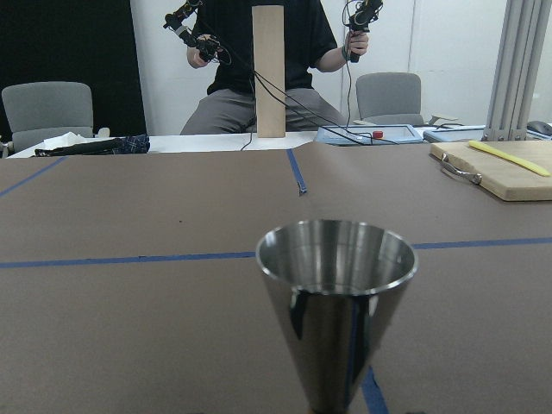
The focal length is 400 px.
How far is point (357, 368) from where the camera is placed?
12.7 cm

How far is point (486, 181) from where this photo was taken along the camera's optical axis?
507 mm

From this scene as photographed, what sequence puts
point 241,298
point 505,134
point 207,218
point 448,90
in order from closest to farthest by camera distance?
point 241,298 → point 207,218 → point 505,134 → point 448,90

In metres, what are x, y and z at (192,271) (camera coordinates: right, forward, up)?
(-0.072, 0.344, -0.053)

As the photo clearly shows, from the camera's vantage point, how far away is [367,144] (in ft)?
3.672

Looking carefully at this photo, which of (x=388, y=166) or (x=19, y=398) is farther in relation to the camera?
(x=388, y=166)

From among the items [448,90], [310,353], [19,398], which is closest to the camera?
[310,353]

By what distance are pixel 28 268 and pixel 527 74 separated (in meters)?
0.779

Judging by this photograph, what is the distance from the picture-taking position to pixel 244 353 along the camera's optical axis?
0.250 metres

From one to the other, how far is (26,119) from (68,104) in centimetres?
23.0

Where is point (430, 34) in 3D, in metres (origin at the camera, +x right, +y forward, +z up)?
(0.956, 2.481, 1.086)

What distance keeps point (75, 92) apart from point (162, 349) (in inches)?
92.54

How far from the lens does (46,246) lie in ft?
1.298

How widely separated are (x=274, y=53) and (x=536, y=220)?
1.001 meters

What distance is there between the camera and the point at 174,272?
0.343m

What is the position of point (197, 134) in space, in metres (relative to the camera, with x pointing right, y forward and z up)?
(-0.295, 1.489, 0.279)

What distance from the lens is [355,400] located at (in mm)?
214

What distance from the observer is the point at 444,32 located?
8.148ft

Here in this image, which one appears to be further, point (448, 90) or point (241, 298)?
point (448, 90)

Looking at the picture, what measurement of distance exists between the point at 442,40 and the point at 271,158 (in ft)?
7.577

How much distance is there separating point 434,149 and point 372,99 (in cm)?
181.6

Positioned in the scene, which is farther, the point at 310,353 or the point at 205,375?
the point at 205,375

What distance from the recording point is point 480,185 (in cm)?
51.9
